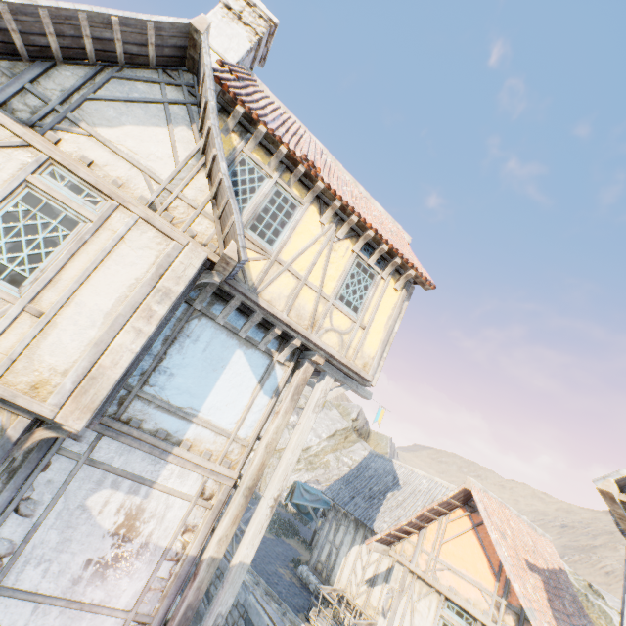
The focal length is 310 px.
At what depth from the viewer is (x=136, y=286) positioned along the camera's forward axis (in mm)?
4590

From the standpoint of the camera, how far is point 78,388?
4117 mm

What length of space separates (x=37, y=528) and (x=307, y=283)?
5.83 metres

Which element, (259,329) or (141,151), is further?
(259,329)

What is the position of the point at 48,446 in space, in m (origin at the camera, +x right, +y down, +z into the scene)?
(-4.00, 2.02, 4.73)

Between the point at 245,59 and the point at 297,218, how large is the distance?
5565mm

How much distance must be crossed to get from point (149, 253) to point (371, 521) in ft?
46.0

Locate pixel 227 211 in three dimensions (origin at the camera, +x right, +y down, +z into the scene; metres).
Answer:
(-1.37, -1.62, 5.02)

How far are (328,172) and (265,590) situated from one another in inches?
566

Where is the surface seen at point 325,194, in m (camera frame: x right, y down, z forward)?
(0.27, -2.63, 6.92)

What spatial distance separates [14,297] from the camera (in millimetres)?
3943

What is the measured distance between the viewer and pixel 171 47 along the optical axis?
16.8 ft

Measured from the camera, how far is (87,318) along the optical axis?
4.27 meters

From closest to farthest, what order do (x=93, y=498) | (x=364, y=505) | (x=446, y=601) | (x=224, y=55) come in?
(x=93, y=498) < (x=224, y=55) < (x=446, y=601) < (x=364, y=505)

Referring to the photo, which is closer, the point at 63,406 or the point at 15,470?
the point at 63,406

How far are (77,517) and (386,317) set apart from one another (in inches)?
272

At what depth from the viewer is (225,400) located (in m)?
6.15

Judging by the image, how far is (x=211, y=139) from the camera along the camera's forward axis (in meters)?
5.02

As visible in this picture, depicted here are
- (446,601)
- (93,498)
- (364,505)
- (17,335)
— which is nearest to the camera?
(17,335)

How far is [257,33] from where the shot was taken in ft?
28.2

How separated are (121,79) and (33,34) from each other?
108 cm

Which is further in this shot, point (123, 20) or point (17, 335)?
point (123, 20)

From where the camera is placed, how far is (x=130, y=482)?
17.2 ft
